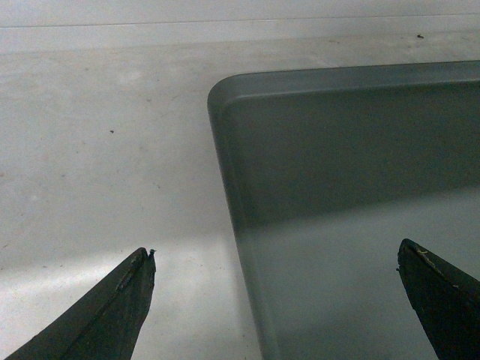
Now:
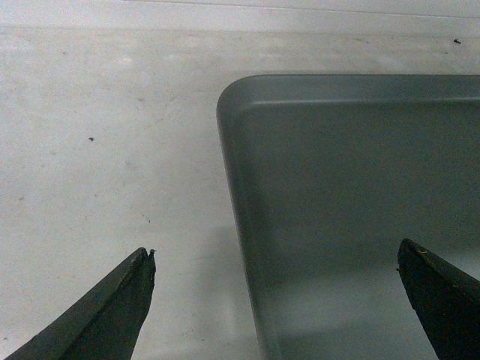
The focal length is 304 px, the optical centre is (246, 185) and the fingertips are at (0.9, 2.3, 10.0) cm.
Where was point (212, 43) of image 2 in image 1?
[204, 52]
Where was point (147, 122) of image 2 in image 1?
[154, 117]
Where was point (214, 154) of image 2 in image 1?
[208, 138]
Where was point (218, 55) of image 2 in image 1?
[209, 62]
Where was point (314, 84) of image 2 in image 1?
[288, 79]
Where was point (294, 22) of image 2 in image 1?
[273, 30]
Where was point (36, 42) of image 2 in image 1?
[64, 62]
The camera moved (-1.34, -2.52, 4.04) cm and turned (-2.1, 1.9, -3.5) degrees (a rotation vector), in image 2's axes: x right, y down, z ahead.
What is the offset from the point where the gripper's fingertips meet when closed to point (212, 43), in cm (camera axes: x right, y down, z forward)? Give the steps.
Same point in image 1: (204, 52)
Lens distortion: small
Without the rotation = (204, 52) rotated by (2.1, -1.9, 3.5) degrees = (202, 35)
Shift in x = 202 − 212 = -10 px
Pixels from centre = 202 − 246 = -44 px
Depth = (focal length × move right − pixels from centre × move ahead) ÷ shift = (304 × (-1.34) − (-44) × 4.04) ÷ (-10) = (-407.36 − (-177.76)) ÷ (-10) = -229.6 ÷ (-10) = 23.0 cm
Right of the camera ≈ -2.6 cm
Down from the camera ≈ -10.9 cm
Offset = (right, down, depth) − fingertips = (-2.6, -10.9, 23.0) − (0.9, 2.3, 10.0) = (-3.5, -13.2, 13.0) cm
Between the fingers? no
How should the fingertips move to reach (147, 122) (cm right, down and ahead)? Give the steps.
Same point in image 1: (154, 117)
Lens distortion: small
Without the rotation = (154, 117) rotated by (2.1, -1.9, 3.5) degrees = (147, 98)
Shift in y = 98 − 122 = -24 px
Pixels from centre = 98 − 185 = -87 px
Depth = (focal length × move down − pixels from centre × move ahead) ÷ shift = (304 × (-2.52) − (-87) × 4.04) ÷ (-24) = (-766.08 − (-351.48)) ÷ (-24) = -414.6 ÷ (-24) = 17.3 cm
Right of the camera = (x − centre x) × depth ÷ focal length = (147 − 246) × 17.3 ÷ 304 = -5.6 cm
Down from the camera = (y − centre y) × depth ÷ focal length = (122 − 185) × 17.3 ÷ 304 = -3.6 cm
Offset = (right, down, depth) − fingertips = (-5.6, -3.6, 17.3) − (0.9, 2.3, 10.0) = (-6.5, -5.9, 7.3) cm
Between the fingers? no
